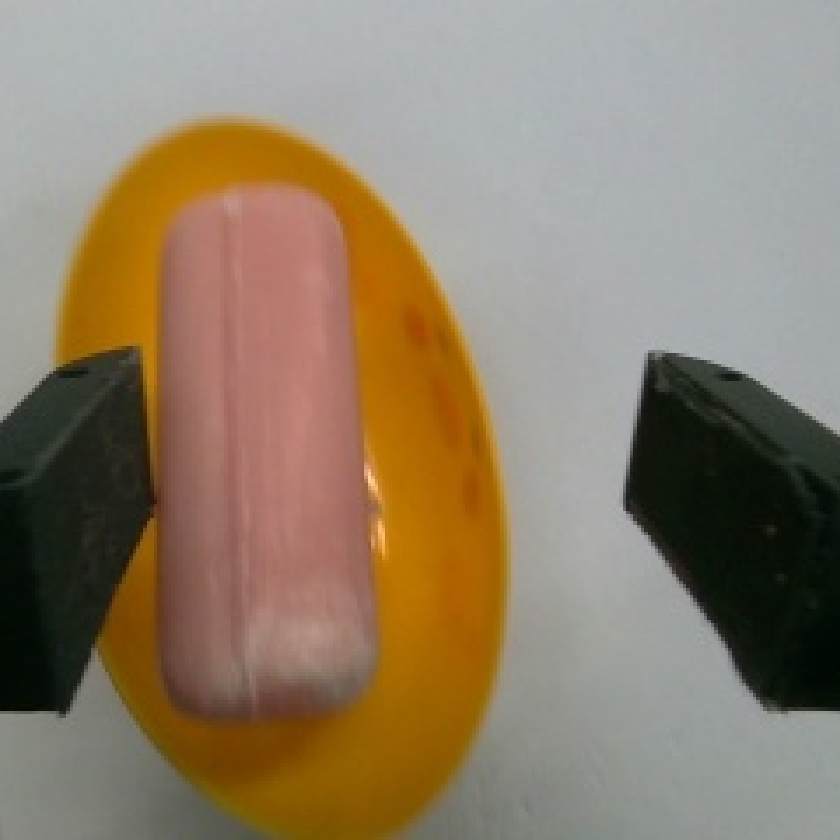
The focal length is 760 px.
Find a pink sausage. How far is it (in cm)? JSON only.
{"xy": [260, 449], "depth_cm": 10.5}
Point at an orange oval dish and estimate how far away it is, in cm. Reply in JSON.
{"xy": [442, 526], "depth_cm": 14.2}
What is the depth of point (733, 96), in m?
0.23
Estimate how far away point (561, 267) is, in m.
0.20
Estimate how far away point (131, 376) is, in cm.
9.6
